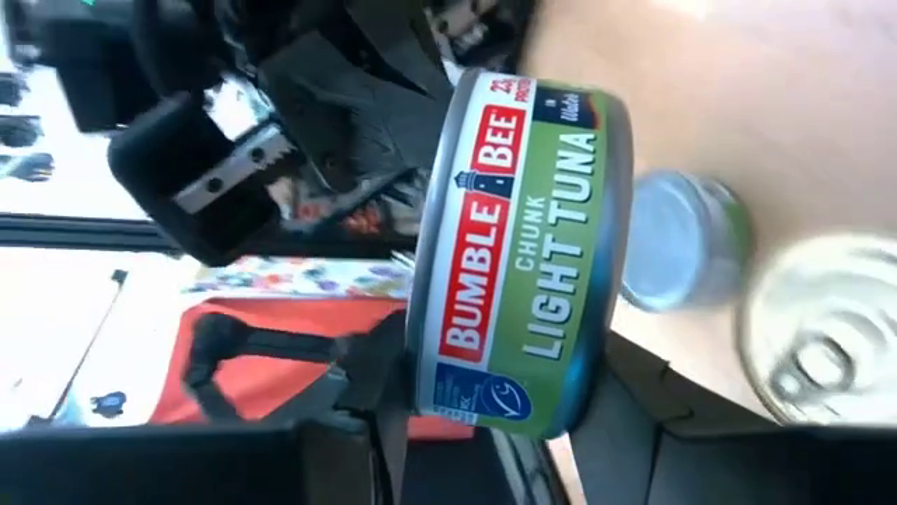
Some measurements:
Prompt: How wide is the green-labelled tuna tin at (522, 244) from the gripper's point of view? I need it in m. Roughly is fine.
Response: 0.03 meters

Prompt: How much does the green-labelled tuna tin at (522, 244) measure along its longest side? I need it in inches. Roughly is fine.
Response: 3 inches

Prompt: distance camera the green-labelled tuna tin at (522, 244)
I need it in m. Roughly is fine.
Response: 0.08 meters

